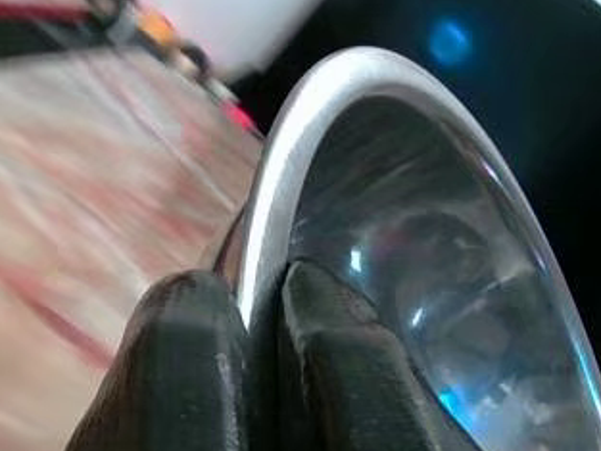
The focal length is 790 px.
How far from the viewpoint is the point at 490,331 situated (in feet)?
0.701

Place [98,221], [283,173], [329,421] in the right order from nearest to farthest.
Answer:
1. [329,421]
2. [283,173]
3. [98,221]

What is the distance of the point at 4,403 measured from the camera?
0.296 meters

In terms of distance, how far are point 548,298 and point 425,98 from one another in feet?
0.251

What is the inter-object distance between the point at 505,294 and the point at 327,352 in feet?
0.491

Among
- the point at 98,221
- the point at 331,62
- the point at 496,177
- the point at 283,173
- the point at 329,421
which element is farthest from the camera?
the point at 98,221

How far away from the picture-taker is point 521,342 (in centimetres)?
21.5

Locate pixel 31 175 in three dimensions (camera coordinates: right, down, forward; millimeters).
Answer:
(-174, -32, 488)

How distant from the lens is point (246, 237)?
0.096 metres

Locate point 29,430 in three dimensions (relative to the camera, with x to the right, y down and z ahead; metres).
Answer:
(-0.107, 0.081, 0.294)

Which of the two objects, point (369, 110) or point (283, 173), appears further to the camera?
point (369, 110)

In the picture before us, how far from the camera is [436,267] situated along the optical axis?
0.670 ft

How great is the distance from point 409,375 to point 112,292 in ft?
1.263

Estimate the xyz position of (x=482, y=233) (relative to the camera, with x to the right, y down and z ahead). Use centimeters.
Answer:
(4.6, 0.2, 20.7)

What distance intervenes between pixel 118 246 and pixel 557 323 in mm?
335

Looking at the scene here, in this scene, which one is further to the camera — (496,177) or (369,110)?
(496,177)

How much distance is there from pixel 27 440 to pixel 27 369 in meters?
0.044

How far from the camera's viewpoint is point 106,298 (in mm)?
427

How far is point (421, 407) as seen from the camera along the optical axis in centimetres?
6.9

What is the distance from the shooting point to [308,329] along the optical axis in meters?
0.079

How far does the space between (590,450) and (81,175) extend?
0.418 meters

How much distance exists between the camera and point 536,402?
215 mm

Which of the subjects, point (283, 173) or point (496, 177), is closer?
point (283, 173)
